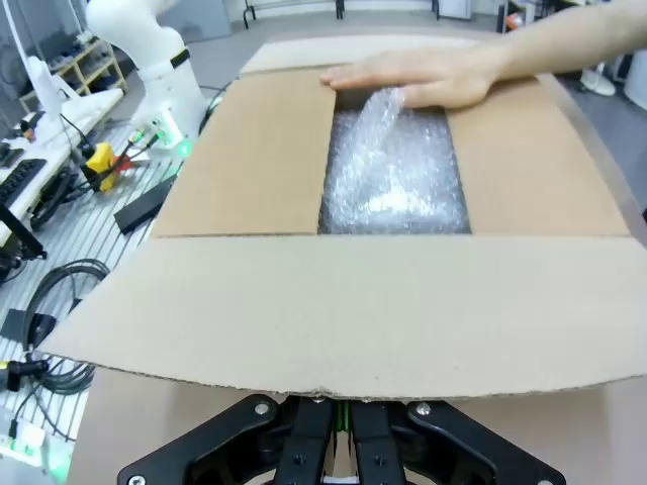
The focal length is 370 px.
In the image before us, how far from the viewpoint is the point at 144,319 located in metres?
0.175

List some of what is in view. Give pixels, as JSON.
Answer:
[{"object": "bubble wrap", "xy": [393, 172]}]

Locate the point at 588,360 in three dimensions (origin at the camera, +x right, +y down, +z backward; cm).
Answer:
(11.3, 4.6, -12.3)

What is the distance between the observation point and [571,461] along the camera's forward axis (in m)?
0.201

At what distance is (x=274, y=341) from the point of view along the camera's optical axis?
155 mm

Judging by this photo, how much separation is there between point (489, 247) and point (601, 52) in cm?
31.9

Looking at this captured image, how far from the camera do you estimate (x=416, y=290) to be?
0.566 feet

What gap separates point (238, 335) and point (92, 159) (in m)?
0.707

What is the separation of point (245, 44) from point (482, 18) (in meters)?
2.489

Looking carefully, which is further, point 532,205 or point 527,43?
point 527,43

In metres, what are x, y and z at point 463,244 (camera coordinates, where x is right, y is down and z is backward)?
(0.080, -0.004, -0.200)

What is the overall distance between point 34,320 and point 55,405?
0.168m

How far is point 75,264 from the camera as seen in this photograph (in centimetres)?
58.0

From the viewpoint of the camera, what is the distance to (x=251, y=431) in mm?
91

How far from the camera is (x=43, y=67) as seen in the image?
67.6 centimetres

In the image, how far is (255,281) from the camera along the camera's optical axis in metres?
0.189

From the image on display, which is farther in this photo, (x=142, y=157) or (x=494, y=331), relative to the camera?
(x=142, y=157)
